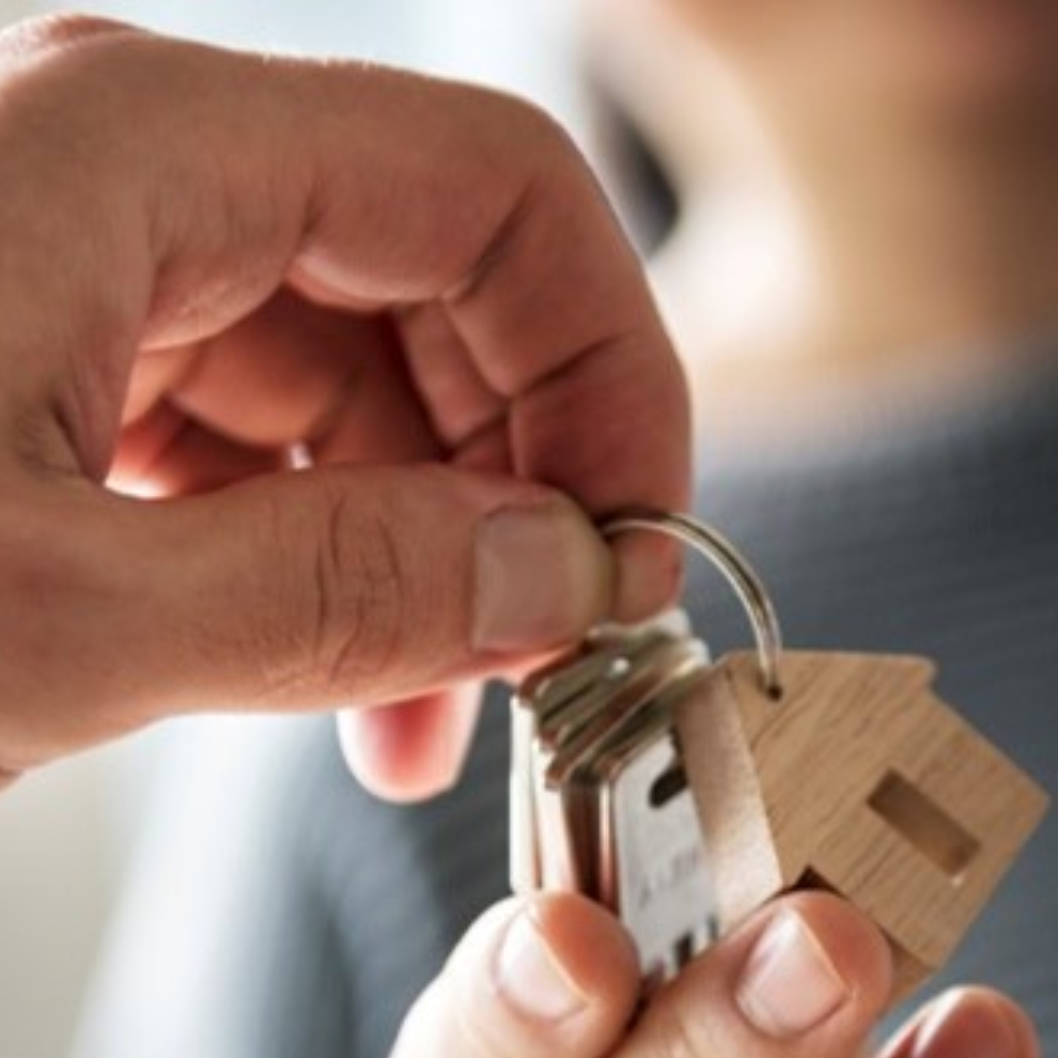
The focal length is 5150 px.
the metal key ring at (x=732, y=578) distance from point (x=91, y=703): 7 cm
distance from camera to the metal key ring at (x=732, y=578): 54 cm
the house-shaped keychain at (x=854, y=796) depth (from camera): 52 cm
camera depth of point (x=360, y=370): 57 cm
point (x=944, y=831) → point (x=248, y=155) length: 10 cm
point (x=91, y=703) depth: 50 cm
